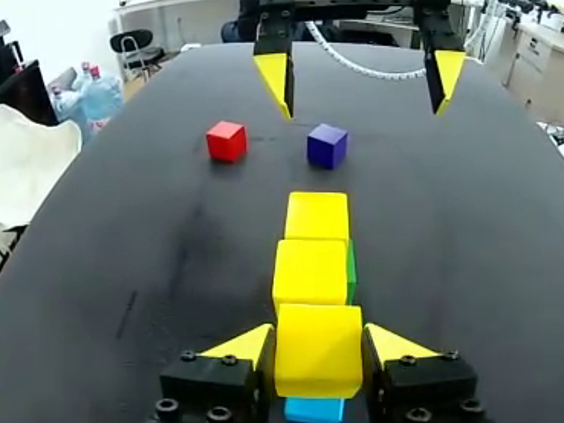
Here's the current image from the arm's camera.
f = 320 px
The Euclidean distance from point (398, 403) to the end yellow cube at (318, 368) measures 3.8 cm.
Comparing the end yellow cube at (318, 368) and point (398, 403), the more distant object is the end yellow cube at (318, 368).
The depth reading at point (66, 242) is 27.1 cm.
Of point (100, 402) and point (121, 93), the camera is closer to point (100, 402).
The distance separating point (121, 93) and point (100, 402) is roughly 202.1 cm.
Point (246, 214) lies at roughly 28.5 cm from the camera.
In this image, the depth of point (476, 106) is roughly 42.5 cm.
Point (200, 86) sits 48.9 cm from the camera.
